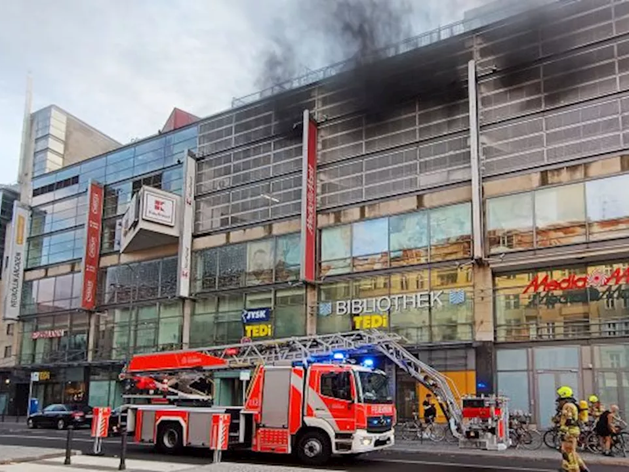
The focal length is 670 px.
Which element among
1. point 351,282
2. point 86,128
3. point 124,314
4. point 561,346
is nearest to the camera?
point 561,346

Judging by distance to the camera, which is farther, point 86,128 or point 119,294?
point 86,128

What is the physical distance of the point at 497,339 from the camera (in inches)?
1063

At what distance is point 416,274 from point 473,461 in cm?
1324

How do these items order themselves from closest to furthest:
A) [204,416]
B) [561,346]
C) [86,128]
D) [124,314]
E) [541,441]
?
1. [204,416]
2. [541,441]
3. [561,346]
4. [124,314]
5. [86,128]

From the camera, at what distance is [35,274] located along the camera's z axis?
47164 mm

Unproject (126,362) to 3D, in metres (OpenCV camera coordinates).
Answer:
(-10.60, 7.15, 37.25)

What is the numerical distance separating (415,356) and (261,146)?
1413 centimetres

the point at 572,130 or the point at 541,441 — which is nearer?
the point at 541,441

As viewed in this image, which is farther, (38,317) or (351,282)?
(38,317)

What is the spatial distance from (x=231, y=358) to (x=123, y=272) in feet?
77.1

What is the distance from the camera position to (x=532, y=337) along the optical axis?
86.3 ft

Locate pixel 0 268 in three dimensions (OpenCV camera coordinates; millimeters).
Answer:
(-25029, 2564, 51923)

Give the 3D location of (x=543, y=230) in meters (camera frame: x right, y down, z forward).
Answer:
(8.82, -0.20, 26.50)

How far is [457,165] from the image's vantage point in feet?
95.8

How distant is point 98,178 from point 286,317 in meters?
19.5

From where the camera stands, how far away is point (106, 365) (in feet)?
131

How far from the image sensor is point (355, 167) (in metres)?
32.2

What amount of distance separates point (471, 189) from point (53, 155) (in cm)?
3647

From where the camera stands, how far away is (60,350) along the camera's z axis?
142 feet

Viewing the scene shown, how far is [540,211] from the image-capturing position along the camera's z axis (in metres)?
26.7

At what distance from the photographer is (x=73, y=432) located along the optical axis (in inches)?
1133

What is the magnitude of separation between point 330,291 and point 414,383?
19.7ft
